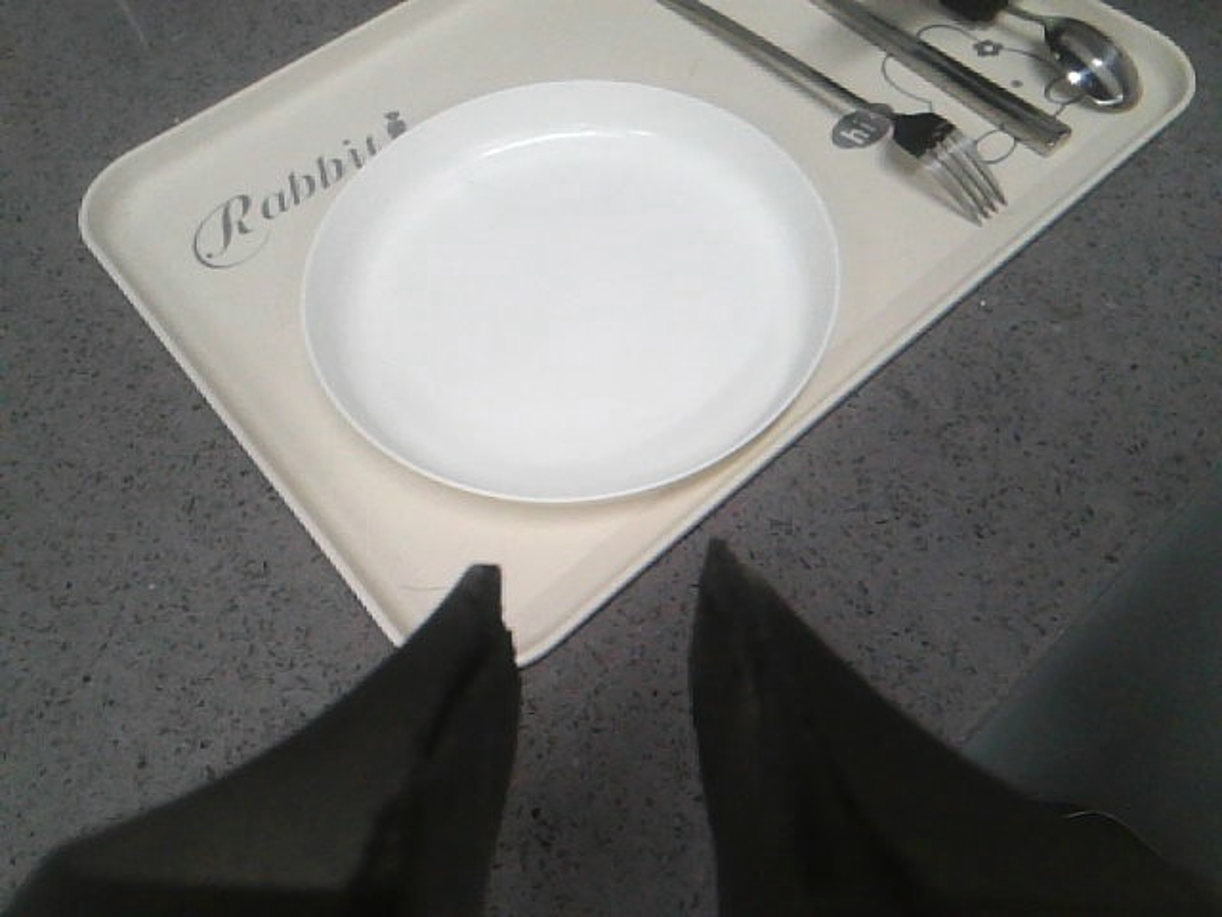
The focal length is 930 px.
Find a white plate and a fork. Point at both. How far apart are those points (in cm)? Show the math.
White plate: pixel (569, 291), depth ≈ 34.0 cm
Fork: pixel (944, 151), depth ≈ 34.8 cm
Difference across the image ≈ 14.8 cm
Depth difference = 34.8 - 34.0 = 0.8 cm
Distance = sqrt(difference across the image^2 + depth difference^2) = sqrt(14.8^2 + 0.8^2) = 14.8 cm
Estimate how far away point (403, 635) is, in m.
0.273
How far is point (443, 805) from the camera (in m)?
0.080
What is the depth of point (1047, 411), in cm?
30.9
